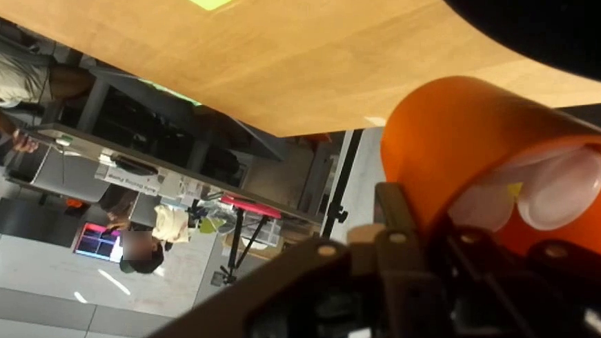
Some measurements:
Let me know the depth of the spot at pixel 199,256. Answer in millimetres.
5422 mm
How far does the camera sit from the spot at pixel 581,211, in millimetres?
180 mm
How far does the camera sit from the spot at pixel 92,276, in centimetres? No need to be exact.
481 cm
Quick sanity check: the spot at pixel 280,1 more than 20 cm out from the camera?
Yes
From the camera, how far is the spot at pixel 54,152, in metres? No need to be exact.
2.95 m
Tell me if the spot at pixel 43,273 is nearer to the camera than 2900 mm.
No
